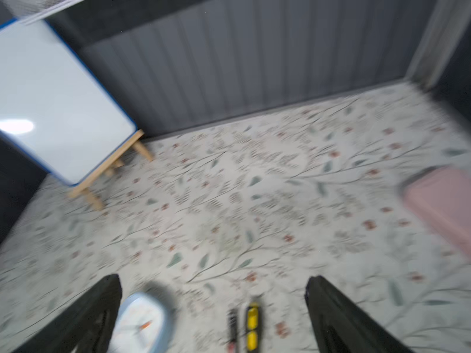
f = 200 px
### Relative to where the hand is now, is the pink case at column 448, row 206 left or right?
Right.

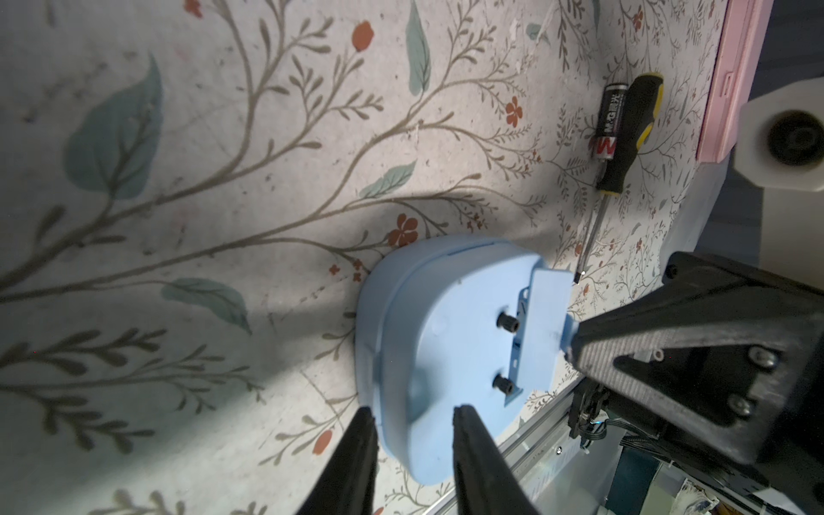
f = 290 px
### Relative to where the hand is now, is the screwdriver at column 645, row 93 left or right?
Right.

